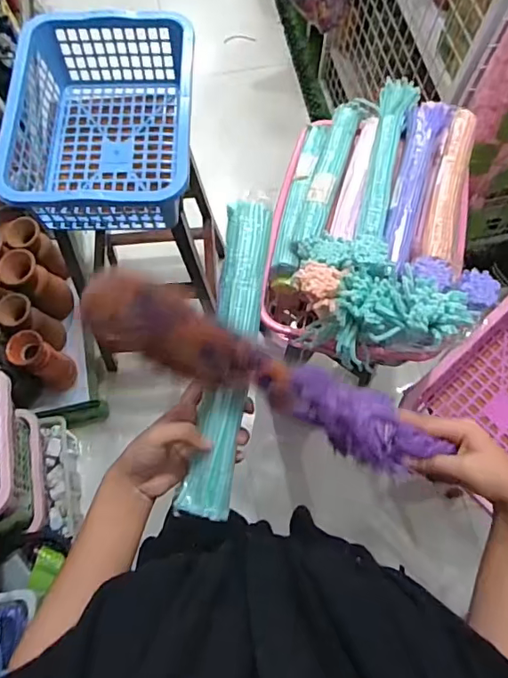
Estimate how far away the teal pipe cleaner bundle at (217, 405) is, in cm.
47.7
